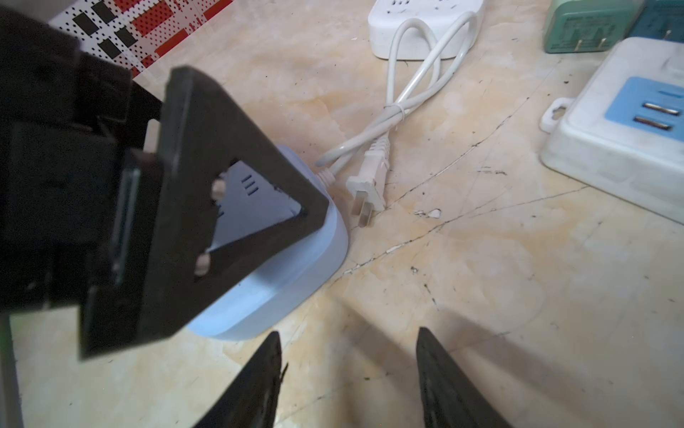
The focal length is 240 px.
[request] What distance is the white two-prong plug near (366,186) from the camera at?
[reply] about 0.136 metres
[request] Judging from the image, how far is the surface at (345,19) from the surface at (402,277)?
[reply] about 0.305 metres
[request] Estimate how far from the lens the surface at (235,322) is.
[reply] about 0.111 metres
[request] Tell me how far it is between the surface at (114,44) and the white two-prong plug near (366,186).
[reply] about 0.524 metres
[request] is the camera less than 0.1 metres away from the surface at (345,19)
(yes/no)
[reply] no
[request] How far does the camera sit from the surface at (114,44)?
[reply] about 0.392 metres
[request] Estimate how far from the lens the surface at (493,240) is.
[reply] about 0.130 metres
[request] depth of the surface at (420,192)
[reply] about 0.155 metres
